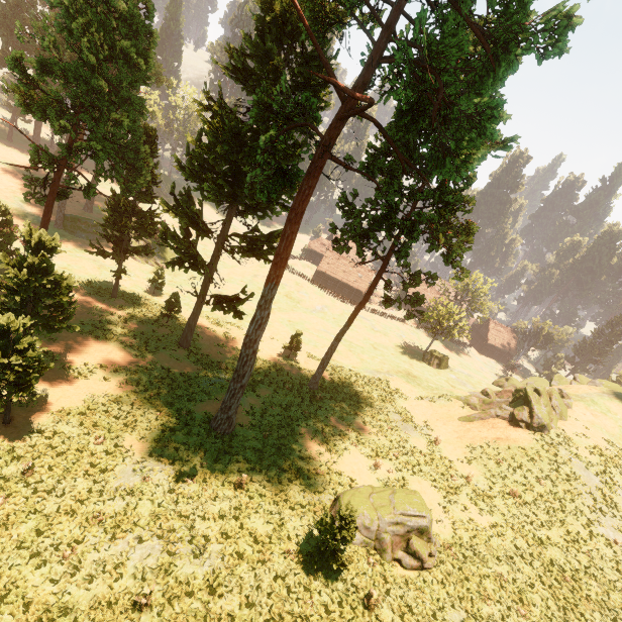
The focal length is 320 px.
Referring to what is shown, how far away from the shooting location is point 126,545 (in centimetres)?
1260

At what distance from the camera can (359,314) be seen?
63532 millimetres

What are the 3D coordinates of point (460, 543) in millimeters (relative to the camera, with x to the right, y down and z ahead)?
(8612, 13357, 18493)

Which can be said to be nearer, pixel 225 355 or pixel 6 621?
pixel 6 621

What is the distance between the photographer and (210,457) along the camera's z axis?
1845cm

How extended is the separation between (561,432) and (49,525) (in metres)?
33.8

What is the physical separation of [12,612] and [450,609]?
16964 millimetres

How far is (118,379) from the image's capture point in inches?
877

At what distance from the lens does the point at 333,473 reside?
68.6 feet

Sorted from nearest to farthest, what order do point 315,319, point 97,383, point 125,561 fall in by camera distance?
point 125,561 < point 97,383 < point 315,319

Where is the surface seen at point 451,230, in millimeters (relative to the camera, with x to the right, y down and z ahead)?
(10872, -6196, 24850)

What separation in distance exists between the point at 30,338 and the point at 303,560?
51.2 ft

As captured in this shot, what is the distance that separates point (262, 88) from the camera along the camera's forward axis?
17.7 meters

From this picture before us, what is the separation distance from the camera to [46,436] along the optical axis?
52.7ft

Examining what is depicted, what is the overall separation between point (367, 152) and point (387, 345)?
120 feet

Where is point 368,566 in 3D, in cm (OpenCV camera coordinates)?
(267, 1196, 1509)

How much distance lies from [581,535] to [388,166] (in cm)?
2633

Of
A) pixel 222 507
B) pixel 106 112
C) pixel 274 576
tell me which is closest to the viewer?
pixel 274 576

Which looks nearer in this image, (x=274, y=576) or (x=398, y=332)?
(x=274, y=576)

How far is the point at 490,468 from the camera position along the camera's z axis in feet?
80.6

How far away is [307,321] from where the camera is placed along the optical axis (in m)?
50.0

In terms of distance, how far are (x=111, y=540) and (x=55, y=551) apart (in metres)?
1.77

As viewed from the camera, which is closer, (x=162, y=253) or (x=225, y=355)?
(x=225, y=355)
